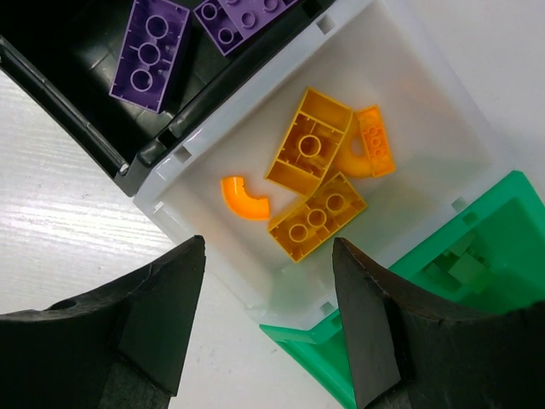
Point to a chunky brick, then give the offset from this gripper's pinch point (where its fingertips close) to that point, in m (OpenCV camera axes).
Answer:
(308, 146), offset (0.023, -0.052, 0.050)

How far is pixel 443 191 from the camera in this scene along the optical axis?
0.18 meters

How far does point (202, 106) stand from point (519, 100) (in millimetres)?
227

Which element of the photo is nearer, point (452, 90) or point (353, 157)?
point (452, 90)

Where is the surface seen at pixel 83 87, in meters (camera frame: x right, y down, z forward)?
(-0.125, -0.074, 0.212)

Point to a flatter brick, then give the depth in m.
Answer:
(318,216), 0.229 m

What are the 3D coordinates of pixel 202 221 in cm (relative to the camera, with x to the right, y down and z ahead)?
(-5.0, 1.2, 21.7)

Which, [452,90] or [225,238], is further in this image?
[225,238]

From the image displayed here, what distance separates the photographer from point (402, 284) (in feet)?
0.30

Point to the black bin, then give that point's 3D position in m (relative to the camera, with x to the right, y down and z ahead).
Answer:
(50, 42), at (-0.140, -0.098, 0.203)

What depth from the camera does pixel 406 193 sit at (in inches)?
8.23

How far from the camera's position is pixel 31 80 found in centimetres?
18.3

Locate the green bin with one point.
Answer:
[477, 230]

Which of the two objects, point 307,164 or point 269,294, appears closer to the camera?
point 307,164

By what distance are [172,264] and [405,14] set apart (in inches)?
5.75

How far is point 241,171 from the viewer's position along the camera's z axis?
9.39 inches

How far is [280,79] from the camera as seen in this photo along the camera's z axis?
15.5 centimetres

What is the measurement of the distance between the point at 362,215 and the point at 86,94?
194 mm

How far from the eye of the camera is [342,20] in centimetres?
15.0

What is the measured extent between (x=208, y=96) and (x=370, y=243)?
0.12 m

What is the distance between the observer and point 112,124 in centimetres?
20.9
